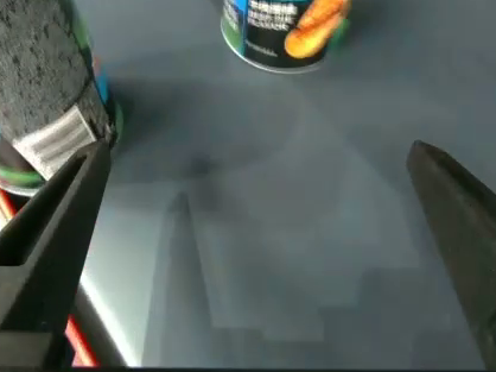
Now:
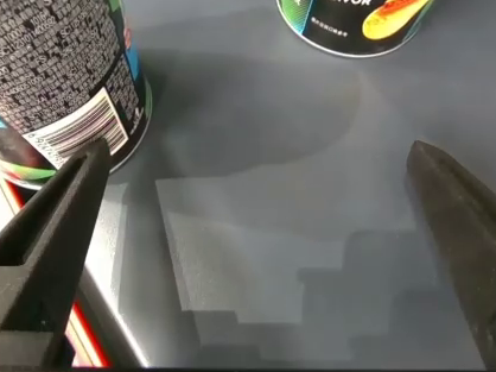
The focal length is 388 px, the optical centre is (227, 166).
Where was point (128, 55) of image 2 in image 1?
[97, 82]
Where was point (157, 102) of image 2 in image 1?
[127, 121]
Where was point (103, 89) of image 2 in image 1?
[75, 107]
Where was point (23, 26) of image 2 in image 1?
[12, 62]
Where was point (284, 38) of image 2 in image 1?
[231, 62]
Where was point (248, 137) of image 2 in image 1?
[202, 143]
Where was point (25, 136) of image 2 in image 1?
[15, 145]
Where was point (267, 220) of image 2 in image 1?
[218, 207]
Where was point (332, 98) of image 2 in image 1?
[272, 107]
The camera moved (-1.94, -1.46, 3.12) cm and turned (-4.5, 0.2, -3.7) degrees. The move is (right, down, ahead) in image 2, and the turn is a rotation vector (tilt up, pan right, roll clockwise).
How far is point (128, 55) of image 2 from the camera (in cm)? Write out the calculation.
In image 1: (97, 82)
Lens distortion: small
Corrected for the turn = (97, 82) rotated by (4.5, -0.2, 3.7) degrees = (100, 41)
Shift in x = 100 - 128 = -28 px
Pixels from centre = 100 - 227 = -127 px
Depth = (focal length * move right - pixels from centre * move ahead) / shift = (388 * (-1.94) - (-127) * 3.12) / (-28) = (-752.72 - (-396.24)) / (-28) = -356.48 / (-28) = 12.7 cm
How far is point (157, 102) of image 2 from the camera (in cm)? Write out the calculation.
In image 1: (127, 121)
Lens distortion: small
Corrected for the turn = (127, 121) rotated by (4.5, -0.2, 3.7) degrees = (128, 83)
Shift in x = 128 - 157 = -29 px
Pixels from centre = 128 - 227 = -99 px
Depth = (focal length * move right - pixels from centre * move ahead) / shift = (388 * (-1.94) - (-99) * 3.12) / (-29) = (-752.72 - (-308.88)) / (-29) = -443.84 / (-29) = 15.3 cm
